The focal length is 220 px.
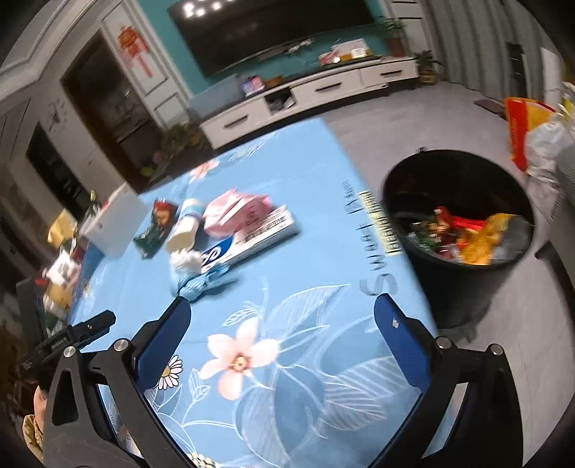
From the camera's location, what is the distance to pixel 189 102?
1.556 m

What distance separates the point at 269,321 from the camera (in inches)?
8.25

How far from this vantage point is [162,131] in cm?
189.2

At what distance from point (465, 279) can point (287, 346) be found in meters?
0.182

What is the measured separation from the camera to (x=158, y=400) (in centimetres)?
17.9

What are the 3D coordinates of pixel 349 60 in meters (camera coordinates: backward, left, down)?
(-1.432, -0.566, -1.518)

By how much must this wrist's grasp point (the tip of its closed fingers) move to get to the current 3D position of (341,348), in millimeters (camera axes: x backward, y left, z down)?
(-36, -47, 60)

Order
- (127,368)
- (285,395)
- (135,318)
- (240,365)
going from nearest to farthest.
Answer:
(127,368) → (285,395) → (240,365) → (135,318)

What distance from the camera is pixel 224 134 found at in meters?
1.737

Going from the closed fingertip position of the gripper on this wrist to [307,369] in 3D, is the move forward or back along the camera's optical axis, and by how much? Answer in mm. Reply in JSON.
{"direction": "forward", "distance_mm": 35}

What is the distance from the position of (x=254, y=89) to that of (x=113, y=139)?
6.735ft

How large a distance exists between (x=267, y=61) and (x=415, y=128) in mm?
1381

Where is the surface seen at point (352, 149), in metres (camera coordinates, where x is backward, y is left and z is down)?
(-1.139, -0.379, -0.472)

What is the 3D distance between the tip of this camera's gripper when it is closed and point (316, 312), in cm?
8.3

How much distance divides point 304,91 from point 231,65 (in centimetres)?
70.9

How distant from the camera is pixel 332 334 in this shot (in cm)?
17.7

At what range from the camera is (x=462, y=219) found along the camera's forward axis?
0.977 feet

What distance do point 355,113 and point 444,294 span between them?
1.652 metres

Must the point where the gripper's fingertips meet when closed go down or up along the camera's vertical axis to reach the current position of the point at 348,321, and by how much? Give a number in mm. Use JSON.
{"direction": "down", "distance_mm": 40}

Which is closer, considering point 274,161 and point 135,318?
point 135,318

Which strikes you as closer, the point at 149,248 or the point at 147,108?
the point at 149,248

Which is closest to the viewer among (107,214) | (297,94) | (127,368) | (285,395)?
(127,368)

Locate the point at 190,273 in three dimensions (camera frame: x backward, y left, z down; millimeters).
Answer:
(-268, 122, 51)

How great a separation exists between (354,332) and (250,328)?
0.341 ft

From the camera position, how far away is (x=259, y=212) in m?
0.290

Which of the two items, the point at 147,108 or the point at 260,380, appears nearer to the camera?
the point at 260,380

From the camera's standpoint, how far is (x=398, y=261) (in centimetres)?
19.5
